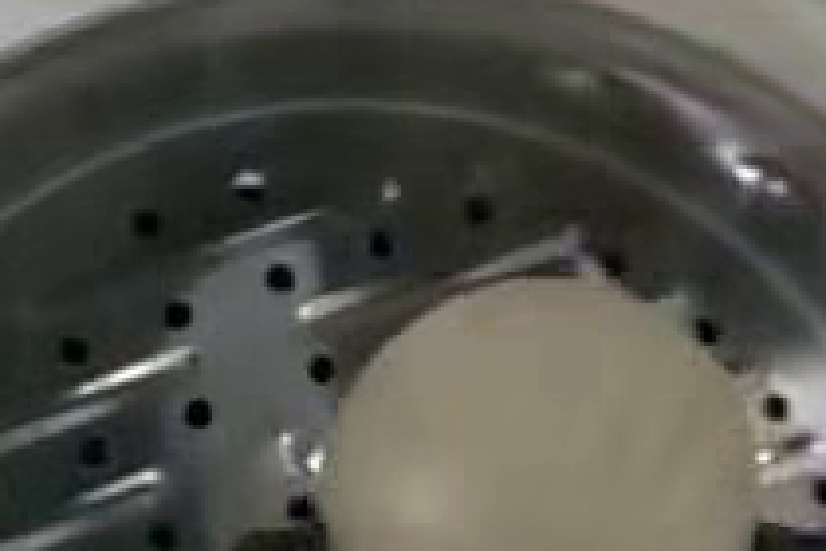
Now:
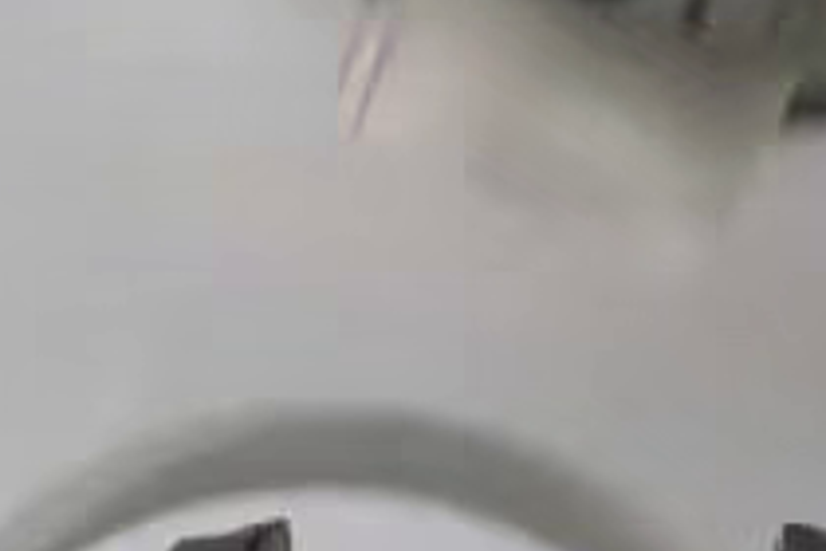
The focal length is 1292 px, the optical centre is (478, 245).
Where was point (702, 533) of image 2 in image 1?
out of view
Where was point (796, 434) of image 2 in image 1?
out of view
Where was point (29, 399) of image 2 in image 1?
out of view
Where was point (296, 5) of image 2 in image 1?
out of view
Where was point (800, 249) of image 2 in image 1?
out of view
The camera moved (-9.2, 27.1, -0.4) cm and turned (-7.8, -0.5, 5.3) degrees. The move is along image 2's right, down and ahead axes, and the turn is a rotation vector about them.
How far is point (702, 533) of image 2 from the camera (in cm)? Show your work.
Match in image 1: out of view, so can't triangulate
Estimated depth ≈ 44.8 cm
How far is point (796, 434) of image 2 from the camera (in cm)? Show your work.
Match in image 1: out of view, so can't triangulate
Estimated depth ≈ 45.6 cm
